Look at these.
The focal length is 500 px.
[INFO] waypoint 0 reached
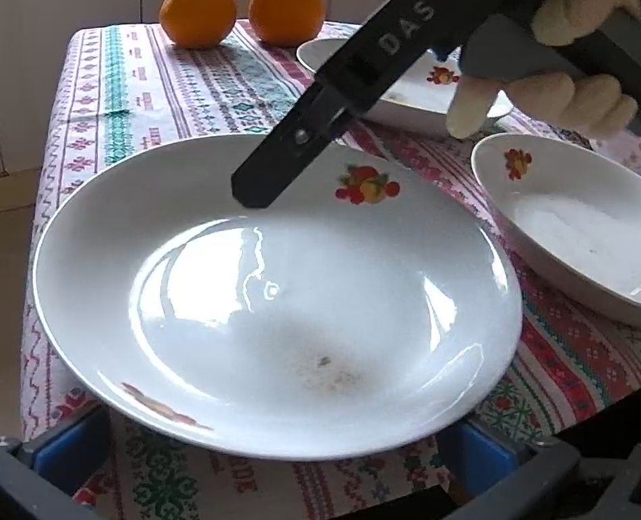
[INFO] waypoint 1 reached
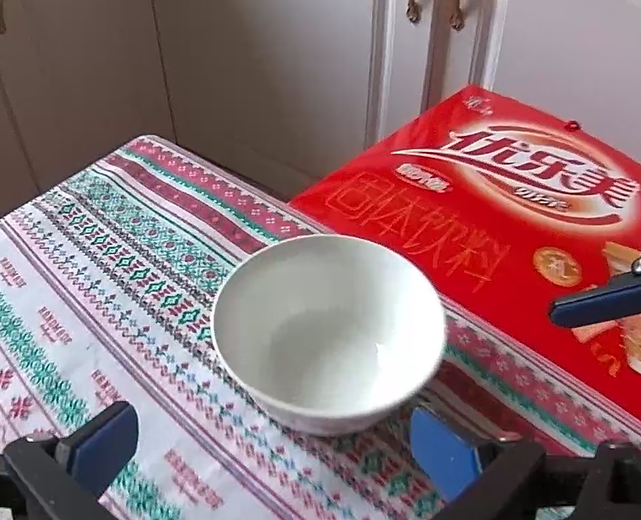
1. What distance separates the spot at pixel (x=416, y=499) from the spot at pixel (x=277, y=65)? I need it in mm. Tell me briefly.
Straight line: 801 mm.
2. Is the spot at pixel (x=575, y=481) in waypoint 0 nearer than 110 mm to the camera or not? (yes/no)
Yes
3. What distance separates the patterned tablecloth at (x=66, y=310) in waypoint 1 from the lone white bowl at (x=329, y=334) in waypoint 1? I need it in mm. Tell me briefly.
About 171 mm.
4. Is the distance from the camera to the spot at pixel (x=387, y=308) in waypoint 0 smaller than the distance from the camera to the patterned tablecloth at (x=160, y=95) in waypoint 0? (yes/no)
Yes
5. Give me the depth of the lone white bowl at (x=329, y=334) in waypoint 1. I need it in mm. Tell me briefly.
The lone white bowl at (x=329, y=334) in waypoint 1 sits about 285 mm away.
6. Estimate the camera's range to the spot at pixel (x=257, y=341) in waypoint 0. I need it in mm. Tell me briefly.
181 mm or so.
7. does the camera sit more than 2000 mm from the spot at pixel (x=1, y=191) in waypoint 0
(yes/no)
No
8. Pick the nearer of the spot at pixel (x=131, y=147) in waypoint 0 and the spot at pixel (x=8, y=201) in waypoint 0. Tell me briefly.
It looks like the spot at pixel (x=131, y=147) in waypoint 0 is nearer.
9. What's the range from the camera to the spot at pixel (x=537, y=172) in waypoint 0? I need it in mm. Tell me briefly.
Estimated at 318 mm.
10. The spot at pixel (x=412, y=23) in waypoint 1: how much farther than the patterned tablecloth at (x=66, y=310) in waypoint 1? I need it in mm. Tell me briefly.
Estimated 354 mm.
